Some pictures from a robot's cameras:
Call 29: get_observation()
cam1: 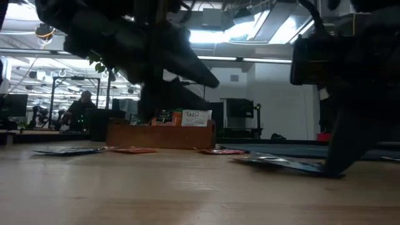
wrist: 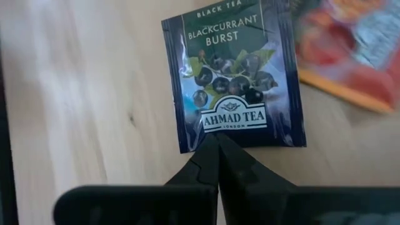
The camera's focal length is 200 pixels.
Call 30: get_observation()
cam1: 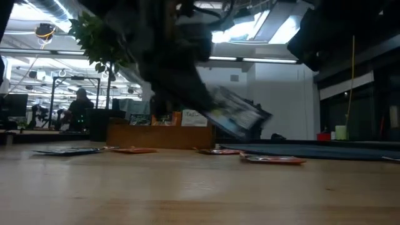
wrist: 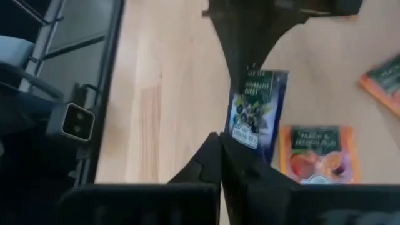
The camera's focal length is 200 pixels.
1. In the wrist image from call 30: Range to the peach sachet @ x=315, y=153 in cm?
~19.3 centimetres
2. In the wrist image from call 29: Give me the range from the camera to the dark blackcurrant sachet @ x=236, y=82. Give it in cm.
~9.4 centimetres
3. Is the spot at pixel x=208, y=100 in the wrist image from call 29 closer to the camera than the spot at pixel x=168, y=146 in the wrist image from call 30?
Yes
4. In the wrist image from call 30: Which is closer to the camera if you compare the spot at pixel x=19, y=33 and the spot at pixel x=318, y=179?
The spot at pixel x=318, y=179
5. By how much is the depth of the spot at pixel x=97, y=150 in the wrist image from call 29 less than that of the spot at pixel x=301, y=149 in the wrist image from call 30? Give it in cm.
8.0 centimetres
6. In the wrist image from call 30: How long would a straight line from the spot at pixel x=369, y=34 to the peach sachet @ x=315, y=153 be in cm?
~15.4 centimetres
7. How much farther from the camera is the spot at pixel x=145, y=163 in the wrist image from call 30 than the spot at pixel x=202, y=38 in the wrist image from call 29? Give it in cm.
14.7 centimetres
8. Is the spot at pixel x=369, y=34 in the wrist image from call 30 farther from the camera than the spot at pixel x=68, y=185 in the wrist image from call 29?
Yes
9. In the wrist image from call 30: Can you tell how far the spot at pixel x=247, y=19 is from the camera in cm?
~14.5 centimetres
